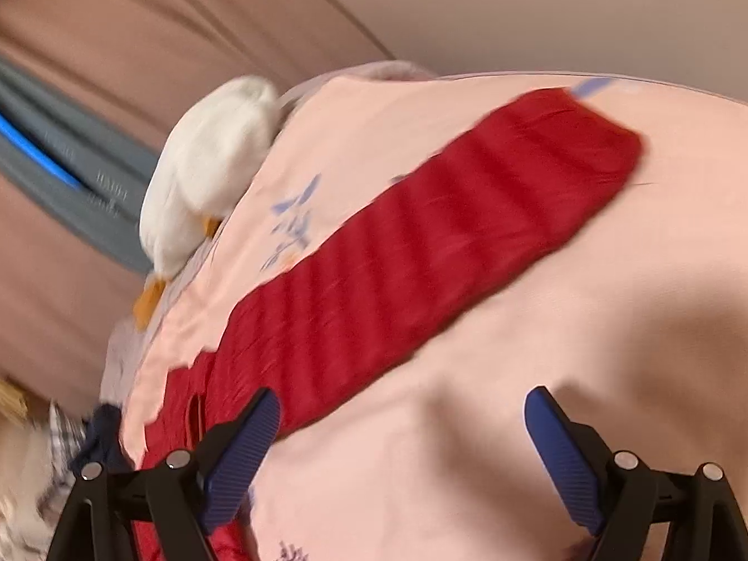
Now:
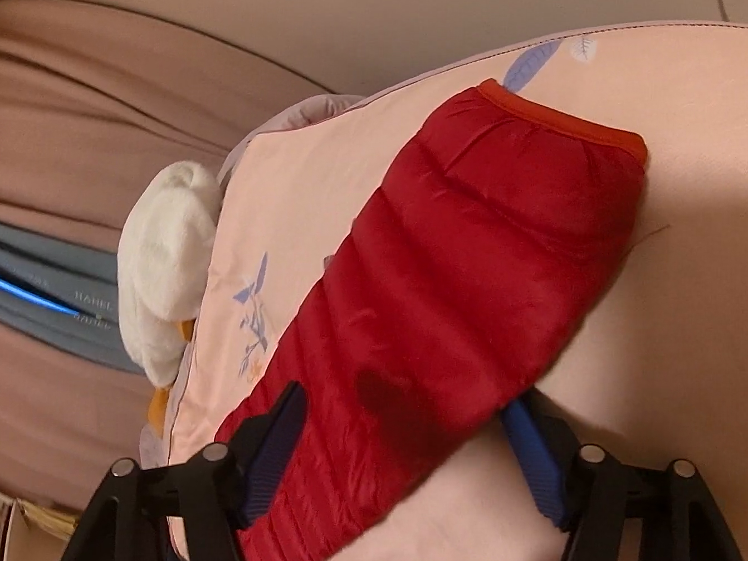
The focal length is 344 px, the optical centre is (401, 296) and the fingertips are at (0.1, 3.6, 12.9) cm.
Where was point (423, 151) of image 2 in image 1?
[510, 114]
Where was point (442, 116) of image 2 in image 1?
[530, 96]
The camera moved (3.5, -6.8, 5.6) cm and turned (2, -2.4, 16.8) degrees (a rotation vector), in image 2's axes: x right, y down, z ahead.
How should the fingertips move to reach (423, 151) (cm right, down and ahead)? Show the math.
Match in image 1: (510, 114)
Lens distortion: too large to triangulate
Depth by eye ≈ 14.3 cm
Right of the camera ≈ 1.0 cm
Down from the camera ≈ -6.4 cm
Offset = (right, down, depth) − fingertips = (1.0, -6.4, 14.3) − (0.1, 3.6, 12.9) = (0.9, -10.0, 1.4) cm
Between the fingers? no
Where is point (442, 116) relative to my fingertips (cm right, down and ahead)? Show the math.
Match in image 1: (530, 96)
Lens distortion: too large to triangulate
Depth by eye ≈ 13.7 cm
Right of the camera ≈ 1.8 cm
Down from the camera ≈ -8.0 cm
Offset = (right, down, depth) − fingertips = (1.8, -8.0, 13.7) − (0.1, 3.6, 12.9) = (1.7, -11.6, 0.8) cm
Between the fingers? no
